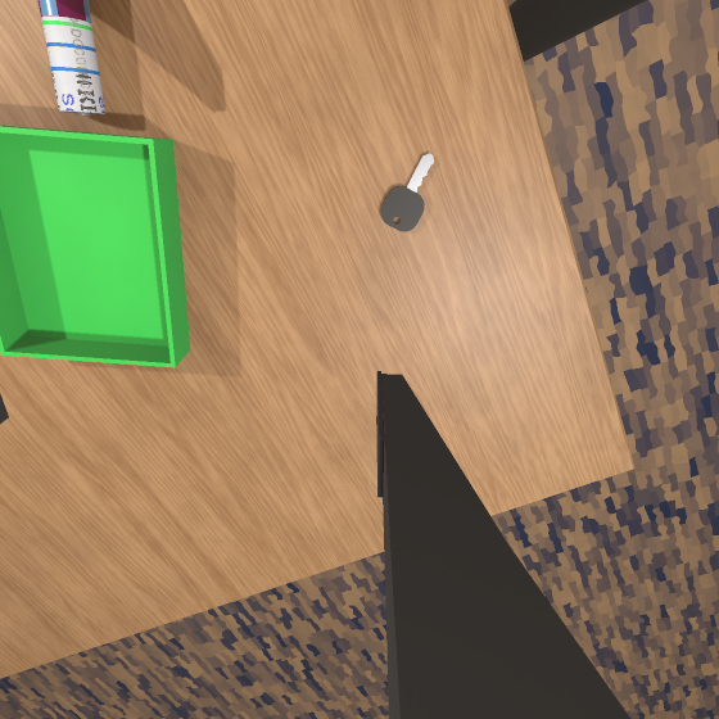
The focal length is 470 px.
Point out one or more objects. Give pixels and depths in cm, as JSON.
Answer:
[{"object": "key", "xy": [406, 199], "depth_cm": 26.5}, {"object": "tray", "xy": [90, 248], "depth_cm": 27.9}, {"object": "battery", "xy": [72, 55], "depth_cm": 22.4}]

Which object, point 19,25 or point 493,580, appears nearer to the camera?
point 493,580

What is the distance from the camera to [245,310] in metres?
0.297

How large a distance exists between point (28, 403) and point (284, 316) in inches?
7.58

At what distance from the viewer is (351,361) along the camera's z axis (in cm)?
31.1

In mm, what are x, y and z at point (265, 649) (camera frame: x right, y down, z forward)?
(-338, 1038, 1697)

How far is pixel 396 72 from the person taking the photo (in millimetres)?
243

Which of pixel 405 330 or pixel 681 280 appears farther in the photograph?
pixel 681 280

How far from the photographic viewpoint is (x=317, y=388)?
0.320 meters

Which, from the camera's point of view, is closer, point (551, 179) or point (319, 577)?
point (551, 179)

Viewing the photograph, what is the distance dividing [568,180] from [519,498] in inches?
35.30

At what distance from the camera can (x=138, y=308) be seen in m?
0.294

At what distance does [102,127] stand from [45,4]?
5.4 cm

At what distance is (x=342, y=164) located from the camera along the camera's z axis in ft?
0.857

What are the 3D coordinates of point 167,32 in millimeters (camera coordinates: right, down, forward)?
(-96, -163, 236)

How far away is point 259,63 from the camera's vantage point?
0.242 meters

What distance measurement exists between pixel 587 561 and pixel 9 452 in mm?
1619

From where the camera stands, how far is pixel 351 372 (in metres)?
0.315
